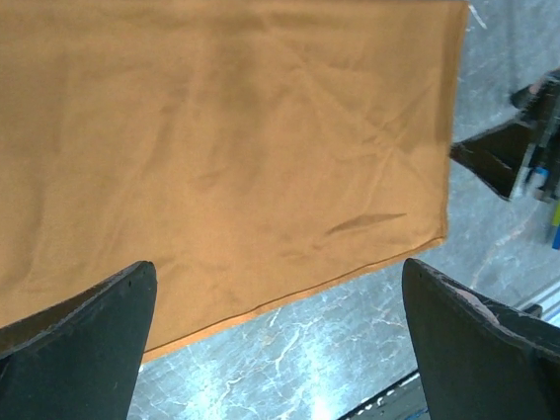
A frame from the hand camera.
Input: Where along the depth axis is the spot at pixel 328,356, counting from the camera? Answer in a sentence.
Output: Its depth is about 41.1 cm.
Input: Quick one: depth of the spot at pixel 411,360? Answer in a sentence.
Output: The spot at pixel 411,360 sits about 49.1 cm away.
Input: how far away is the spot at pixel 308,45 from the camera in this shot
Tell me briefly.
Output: About 31.2 cm.
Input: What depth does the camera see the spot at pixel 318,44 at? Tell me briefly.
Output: Estimated at 31.6 cm.
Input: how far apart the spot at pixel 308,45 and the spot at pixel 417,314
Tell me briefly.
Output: Best guess: 23.9 cm.
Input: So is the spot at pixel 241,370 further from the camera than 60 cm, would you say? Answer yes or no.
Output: No.
